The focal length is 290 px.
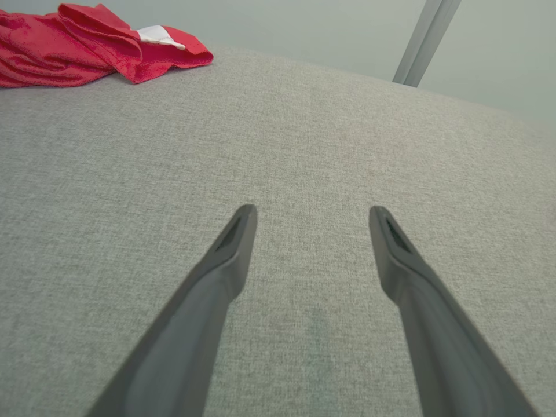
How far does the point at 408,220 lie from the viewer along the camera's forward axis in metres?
0.191

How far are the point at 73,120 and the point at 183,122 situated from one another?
0.248 feet

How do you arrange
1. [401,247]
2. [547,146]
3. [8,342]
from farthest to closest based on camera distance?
[547,146] > [8,342] > [401,247]

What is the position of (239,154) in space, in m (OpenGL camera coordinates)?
(-0.028, 0.039, -0.208)

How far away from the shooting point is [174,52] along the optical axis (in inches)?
10.89

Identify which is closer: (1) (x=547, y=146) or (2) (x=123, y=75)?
(2) (x=123, y=75)

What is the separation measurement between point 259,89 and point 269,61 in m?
0.092

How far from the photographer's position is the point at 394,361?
137 mm

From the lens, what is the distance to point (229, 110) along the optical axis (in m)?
0.244

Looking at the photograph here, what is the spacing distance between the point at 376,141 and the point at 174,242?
0.189 metres

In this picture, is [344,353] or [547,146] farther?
[547,146]

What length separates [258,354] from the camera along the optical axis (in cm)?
13.2

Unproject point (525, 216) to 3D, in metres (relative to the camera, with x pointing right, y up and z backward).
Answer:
(0.203, -0.007, -0.212)

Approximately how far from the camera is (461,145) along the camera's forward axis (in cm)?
27.1

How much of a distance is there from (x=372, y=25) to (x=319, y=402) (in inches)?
27.64

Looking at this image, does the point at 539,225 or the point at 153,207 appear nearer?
the point at 153,207

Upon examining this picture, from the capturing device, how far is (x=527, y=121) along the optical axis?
0.387 m

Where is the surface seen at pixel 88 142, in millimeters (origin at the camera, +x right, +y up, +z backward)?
(-127, 44, -195)

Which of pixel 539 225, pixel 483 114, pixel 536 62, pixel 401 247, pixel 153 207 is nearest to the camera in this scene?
pixel 401 247

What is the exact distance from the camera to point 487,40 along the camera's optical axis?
0.586 m

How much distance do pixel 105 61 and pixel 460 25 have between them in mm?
705

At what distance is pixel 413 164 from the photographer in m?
0.234

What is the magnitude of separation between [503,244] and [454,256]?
4.8cm
